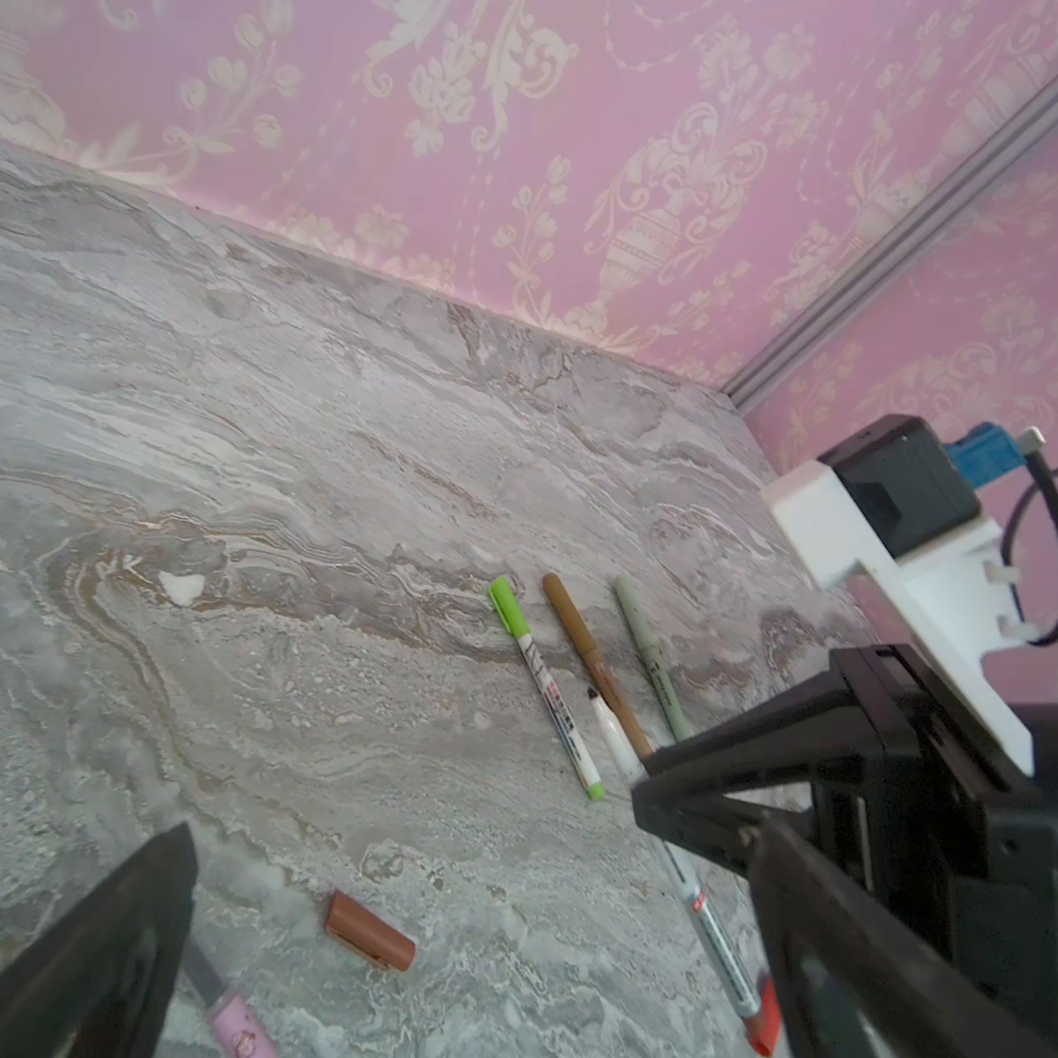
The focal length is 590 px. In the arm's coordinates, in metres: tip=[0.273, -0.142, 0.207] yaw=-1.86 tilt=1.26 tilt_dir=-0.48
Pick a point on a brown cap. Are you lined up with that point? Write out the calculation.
Brown cap: at (365, 935)
Spot straight below the gripper: (205, 989)
Gap right in the picture: about 0.058 m
Gap up in the picture: about 0.019 m
Picture right, in the arm's axes = (cos(yaw), sin(yaw)) = (cos(-1.86), sin(-1.86)) = (-0.285, -0.958)
Picture up, in the arm's axes = (-sin(yaw), cos(yaw)) = (0.958, -0.285)
Move = gap right * picture right + gap up * picture up = 0.058 * (-0.285, -0.958) + 0.019 * (0.958, -0.285) = (0.002, -0.061) m
New position = tip + move = (0.273, -0.142) + (0.002, -0.061) = (0.275, -0.203) m
Distance to move = sqrt(0.002^2 + (-0.061)^2) = 0.061 m
Lined up (within 0.02 m)? 0.061 >= 0.02, so no
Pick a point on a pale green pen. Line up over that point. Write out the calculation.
Pale green pen: at (641, 629)
Spot straight below the gripper: (205, 989)
Gap right in the picture: about 0.255 m
Gap up in the picture: about 0.218 m
Picture right, in the arm's axes = (cos(yaw), sin(yaw)) = (cos(-1.86), sin(-1.86)) = (-0.285, -0.958)
Picture up, in the arm's axes = (-sin(yaw), cos(yaw)) = (0.958, -0.285)
Move = gap right * picture right + gap up * picture up = 0.255 * (-0.285, -0.958) + 0.218 * (0.958, -0.285) = (0.136, -0.306) m
New position = tip + move = (0.273, -0.142) + (0.136, -0.306) = (0.409, -0.448) m
Distance to move = sqrt(0.136^2 + (-0.306)^2) = 0.335 m
Lined up before the move (within 0.02 m)? 0.335 >= 0.02, so no
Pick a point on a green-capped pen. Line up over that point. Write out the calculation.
Green-capped pen: at (506, 604)
Spot straight below the gripper: (205, 989)
Gap right in the picture: about 0.134 m
Gap up in the picture: about 0.199 m
Picture right, in the arm's axes = (cos(yaw), sin(yaw)) = (cos(-1.86), sin(-1.86)) = (-0.285, -0.958)
Picture up, in the arm's axes = (-sin(yaw), cos(yaw)) = (0.958, -0.285)
Move = gap right * picture right + gap up * picture up = 0.134 * (-0.285, -0.958) + 0.199 * (0.958, -0.285) = (0.152, -0.185) m
New position = tip + move = (0.273, -0.142) + (0.152, -0.185) = (0.425, -0.327) m
Distance to move = sqrt(0.152^2 + (-0.185)^2) = 0.239 m
Lined up before the move (within 0.02 m)? 0.239 >= 0.02, so no
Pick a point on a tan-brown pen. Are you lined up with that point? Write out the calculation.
Tan-brown pen: at (564, 607)
Spot straight below the gripper: (205, 989)
Gap right in the picture: about 0.183 m
Gap up in the picture: about 0.213 m
Picture right, in the arm's axes = (cos(yaw), sin(yaw)) = (cos(-1.86), sin(-1.86)) = (-0.285, -0.958)
Picture up, in the arm's axes = (-sin(yaw), cos(yaw)) = (0.958, -0.285)
Move = gap right * picture right + gap up * picture up = 0.183 * (-0.285, -0.958) + 0.213 * (0.958, -0.285) = (0.152, -0.236) m
New position = tip + move = (0.273, -0.142) + (0.152, -0.236) = (0.425, -0.378) m
Distance to move = sqrt(0.152^2 + (-0.236)^2) = 0.281 m
Lined up (within 0.02 m)? 0.281 >= 0.02, so no
